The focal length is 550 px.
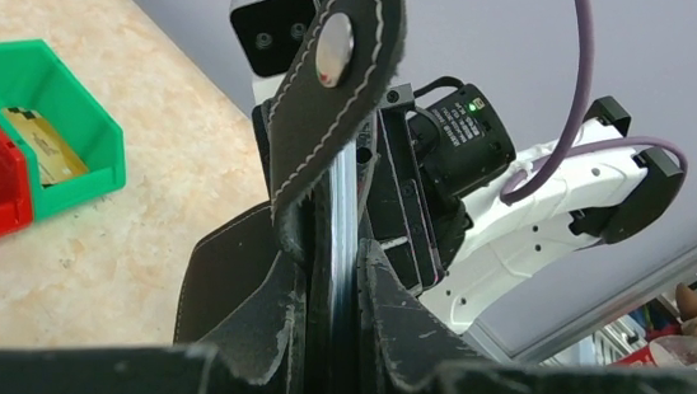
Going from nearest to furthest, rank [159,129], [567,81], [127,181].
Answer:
1. [127,181]
2. [159,129]
3. [567,81]

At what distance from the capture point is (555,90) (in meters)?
0.819

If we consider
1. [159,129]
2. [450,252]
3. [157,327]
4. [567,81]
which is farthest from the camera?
[567,81]

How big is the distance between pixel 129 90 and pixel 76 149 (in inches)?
7.15

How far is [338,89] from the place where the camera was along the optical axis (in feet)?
0.362

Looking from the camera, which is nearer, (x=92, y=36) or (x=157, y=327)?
(x=157, y=327)

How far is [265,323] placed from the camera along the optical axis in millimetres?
92

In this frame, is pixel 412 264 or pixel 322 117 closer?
pixel 322 117

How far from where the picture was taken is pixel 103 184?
588 millimetres

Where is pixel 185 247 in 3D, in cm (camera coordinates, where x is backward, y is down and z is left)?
(-65.5, 6.0, 19.6)

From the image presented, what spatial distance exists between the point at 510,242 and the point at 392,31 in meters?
0.477

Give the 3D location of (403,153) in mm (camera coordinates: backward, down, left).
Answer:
(-265, -21, -26)

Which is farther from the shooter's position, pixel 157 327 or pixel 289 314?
pixel 157 327

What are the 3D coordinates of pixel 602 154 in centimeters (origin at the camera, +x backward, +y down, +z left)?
(-45.5, -3.5, -20.9)

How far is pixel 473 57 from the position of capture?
2.754 ft

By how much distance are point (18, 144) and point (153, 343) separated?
0.229m

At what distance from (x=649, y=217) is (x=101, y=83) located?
0.675m

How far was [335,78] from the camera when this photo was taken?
11.0 cm

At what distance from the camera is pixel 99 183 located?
582 millimetres

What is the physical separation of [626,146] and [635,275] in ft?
1.635

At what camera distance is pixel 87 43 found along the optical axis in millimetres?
767

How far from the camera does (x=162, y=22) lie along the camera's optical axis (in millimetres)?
1004

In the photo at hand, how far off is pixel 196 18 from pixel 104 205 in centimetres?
49.5
